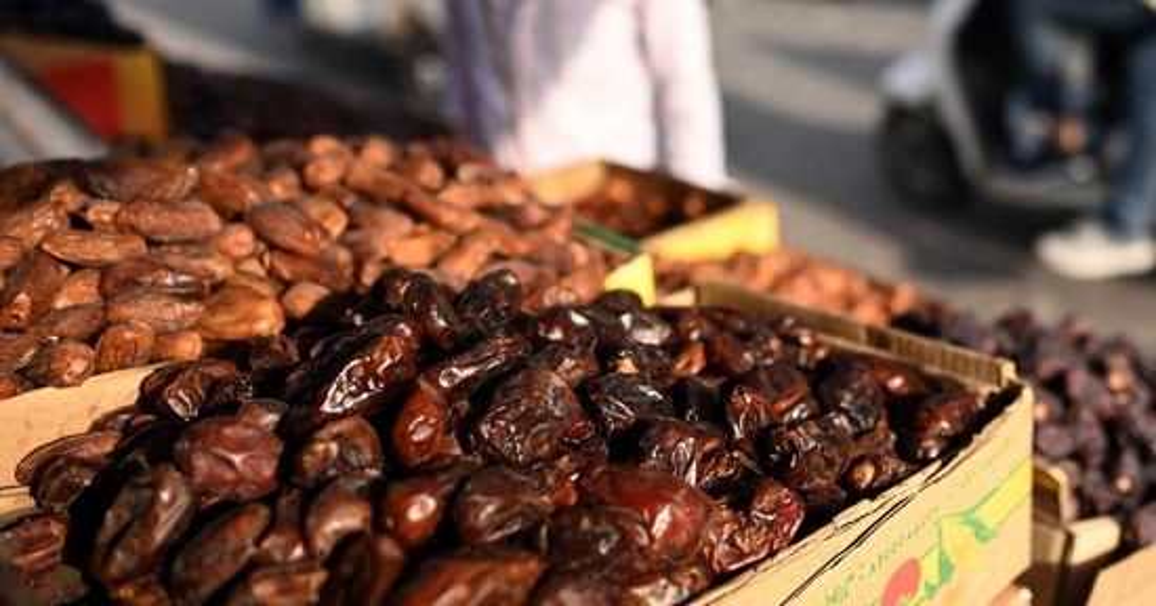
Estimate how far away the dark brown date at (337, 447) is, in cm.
74.8
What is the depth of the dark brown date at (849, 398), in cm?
87.7
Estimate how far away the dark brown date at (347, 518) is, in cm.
72.6
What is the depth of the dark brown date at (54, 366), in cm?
84.7
